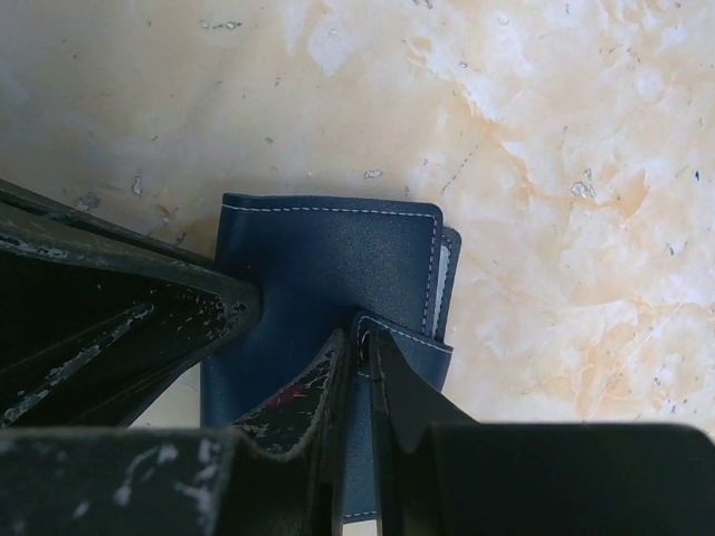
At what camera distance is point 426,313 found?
167 mm

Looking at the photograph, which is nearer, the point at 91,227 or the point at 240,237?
the point at 91,227

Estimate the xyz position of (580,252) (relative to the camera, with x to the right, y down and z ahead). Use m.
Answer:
(0.090, -0.006, 0.192)

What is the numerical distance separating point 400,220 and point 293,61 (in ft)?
0.193

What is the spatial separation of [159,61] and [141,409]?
0.310 ft

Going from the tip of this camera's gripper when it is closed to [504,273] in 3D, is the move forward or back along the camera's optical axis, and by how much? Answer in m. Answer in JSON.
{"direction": "forward", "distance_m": 0.034}

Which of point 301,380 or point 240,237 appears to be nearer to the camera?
point 301,380

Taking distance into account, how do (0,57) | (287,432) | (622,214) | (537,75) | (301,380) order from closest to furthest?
(287,432) → (301,380) → (0,57) → (537,75) → (622,214)

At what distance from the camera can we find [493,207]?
0.579 ft

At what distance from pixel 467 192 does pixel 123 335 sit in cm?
11.9

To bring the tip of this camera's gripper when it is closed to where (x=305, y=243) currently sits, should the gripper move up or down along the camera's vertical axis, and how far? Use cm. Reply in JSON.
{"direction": "up", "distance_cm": 2.9}

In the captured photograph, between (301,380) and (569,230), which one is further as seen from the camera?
(569,230)

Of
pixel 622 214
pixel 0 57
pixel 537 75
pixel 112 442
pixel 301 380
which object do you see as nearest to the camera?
pixel 112 442

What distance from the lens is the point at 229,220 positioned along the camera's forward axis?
0.144 meters

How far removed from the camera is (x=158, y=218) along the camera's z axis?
0.143 m

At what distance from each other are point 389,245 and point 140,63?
0.292ft

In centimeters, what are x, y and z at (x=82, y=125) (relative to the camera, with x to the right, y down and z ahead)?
(-7.5, -3.9, 13.4)

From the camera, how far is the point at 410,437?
69 millimetres

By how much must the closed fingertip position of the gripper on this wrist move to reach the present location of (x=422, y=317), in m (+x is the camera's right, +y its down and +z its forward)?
(0.021, -0.004, 0.019)

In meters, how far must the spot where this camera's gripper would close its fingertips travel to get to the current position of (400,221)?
0.040

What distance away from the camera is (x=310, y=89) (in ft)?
0.494

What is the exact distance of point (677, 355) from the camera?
219 millimetres

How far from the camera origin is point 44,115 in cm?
13.1

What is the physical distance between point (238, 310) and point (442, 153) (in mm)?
87

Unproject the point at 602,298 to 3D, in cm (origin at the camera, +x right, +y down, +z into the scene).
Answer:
(10.4, 1.3, 19.9)

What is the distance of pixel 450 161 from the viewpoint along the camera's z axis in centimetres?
16.9
